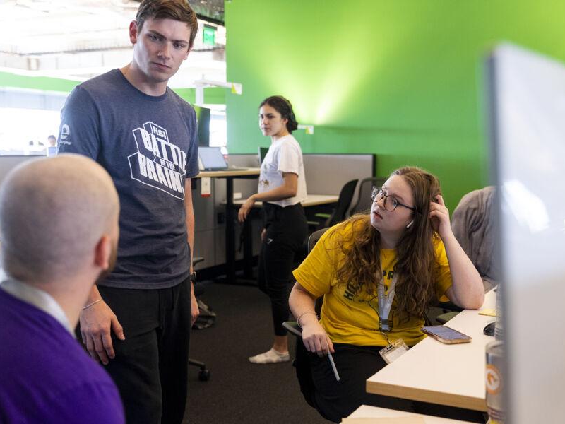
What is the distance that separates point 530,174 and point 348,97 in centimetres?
572

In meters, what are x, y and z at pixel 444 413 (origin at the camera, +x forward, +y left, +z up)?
(1.67, -0.43, -0.53)

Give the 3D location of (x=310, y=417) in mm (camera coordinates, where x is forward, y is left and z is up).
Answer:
(2831, -126, -927)

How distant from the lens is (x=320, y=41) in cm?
613

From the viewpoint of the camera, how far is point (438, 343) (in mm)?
1574

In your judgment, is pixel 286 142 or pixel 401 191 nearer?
pixel 401 191

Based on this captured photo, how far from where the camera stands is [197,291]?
11.6 feet

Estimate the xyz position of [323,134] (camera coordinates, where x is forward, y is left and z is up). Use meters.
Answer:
(6.23, -0.40, 0.77)

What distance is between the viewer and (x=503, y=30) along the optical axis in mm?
5200

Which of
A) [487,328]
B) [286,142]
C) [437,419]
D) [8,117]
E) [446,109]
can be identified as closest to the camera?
[437,419]

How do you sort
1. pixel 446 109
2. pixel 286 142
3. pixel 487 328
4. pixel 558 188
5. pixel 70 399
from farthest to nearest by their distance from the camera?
pixel 446 109 → pixel 286 142 → pixel 487 328 → pixel 70 399 → pixel 558 188

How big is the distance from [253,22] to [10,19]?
5880 mm

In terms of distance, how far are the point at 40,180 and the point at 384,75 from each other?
5297mm

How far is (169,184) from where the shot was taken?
164cm

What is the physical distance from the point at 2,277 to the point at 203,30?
651cm

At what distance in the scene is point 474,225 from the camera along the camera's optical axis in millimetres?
2661

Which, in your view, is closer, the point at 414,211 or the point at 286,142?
the point at 414,211

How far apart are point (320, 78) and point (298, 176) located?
111 inches

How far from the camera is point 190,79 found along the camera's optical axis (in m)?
15.1

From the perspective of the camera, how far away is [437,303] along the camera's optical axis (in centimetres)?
203

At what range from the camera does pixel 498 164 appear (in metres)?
0.37

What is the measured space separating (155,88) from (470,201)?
61.3 inches

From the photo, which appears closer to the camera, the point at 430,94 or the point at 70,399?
the point at 70,399
